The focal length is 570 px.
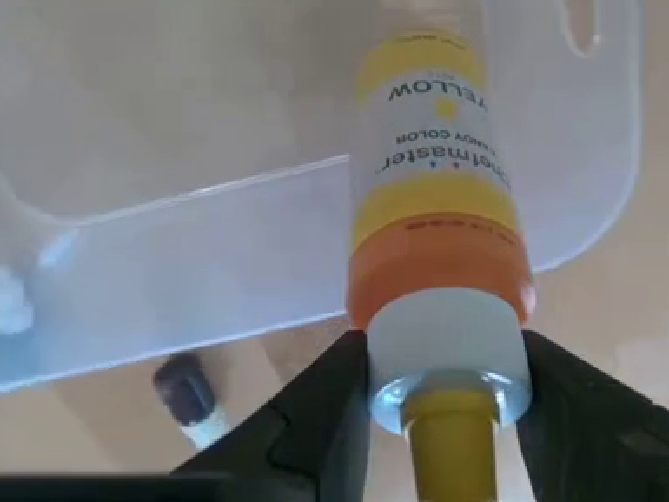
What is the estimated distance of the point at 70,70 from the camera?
7.28 inches

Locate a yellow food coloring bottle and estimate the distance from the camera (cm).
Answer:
(438, 160), 10.6 cm

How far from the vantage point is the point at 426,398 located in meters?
0.082

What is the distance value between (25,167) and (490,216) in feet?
0.557

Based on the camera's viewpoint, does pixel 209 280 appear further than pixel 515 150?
Yes

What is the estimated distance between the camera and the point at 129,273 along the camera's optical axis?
0.220m

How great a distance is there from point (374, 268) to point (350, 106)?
0.341ft

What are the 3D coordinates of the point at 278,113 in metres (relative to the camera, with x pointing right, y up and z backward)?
(-0.018, 0.045, -0.189)

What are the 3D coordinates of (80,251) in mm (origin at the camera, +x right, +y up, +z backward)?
(-93, 0, -216)

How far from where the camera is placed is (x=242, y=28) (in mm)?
178

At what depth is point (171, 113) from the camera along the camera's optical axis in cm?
19.1

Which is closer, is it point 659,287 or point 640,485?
point 640,485

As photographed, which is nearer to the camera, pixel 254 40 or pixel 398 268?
pixel 398 268

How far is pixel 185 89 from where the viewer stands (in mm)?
187

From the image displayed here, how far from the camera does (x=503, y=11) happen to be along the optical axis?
172mm

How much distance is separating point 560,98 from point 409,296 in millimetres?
127

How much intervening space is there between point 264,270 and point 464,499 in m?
0.151

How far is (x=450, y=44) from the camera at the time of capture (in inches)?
5.42
